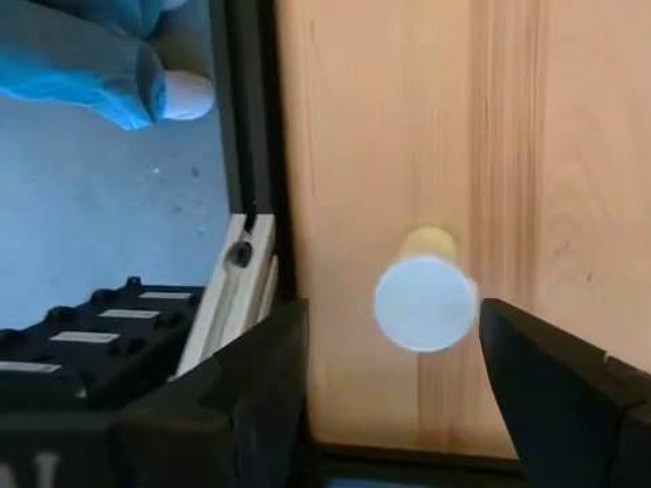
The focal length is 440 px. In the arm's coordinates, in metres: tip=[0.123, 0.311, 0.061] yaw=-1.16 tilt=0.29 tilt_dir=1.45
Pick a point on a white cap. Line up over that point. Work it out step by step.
White cap: pixel (425, 301)
Spot straight below the gripper: (410, 310)
Offset right in the image ~ 0.003 m
Offset up in the image ~ 0.003 m
Image right, in the arm's axes = (cos(yaw), sin(yaw)) = (cos(-1.16), sin(-1.16)) = (0.399, -0.917)
Image up, in the arm's axes = (-sin(yaw), cos(yaw)) = (0.917, 0.399)
Move = offset right * image right + offset up * image up = 0.003 * (0.399, -0.917) + 0.003 * (0.917, 0.399) = (0.004, -0.002) m
Goal = tip + move = (0.123, 0.311) + (0.004, -0.002) = (0.127, 0.309) m
Length of the move = sqrt(0.004**2 + (-0.002)**2) = 0.004 m
Lined up before moving (within 0.02 m)? 0.004 < 0.02, so yes
